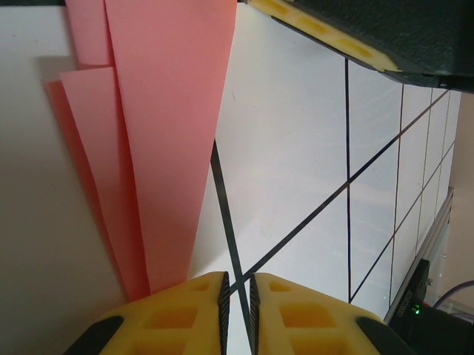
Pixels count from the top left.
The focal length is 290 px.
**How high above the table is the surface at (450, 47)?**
approximately 6.0 cm

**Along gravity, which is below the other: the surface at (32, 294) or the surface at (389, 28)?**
the surface at (32, 294)

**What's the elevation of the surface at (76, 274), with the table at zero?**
approximately 0.0 cm

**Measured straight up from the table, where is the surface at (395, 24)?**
approximately 5.2 cm

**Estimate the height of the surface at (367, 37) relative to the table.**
approximately 4.8 cm

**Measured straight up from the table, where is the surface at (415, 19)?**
approximately 5.5 cm

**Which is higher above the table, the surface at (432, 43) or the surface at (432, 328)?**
the surface at (432, 43)

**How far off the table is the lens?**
approximately 7.2 cm

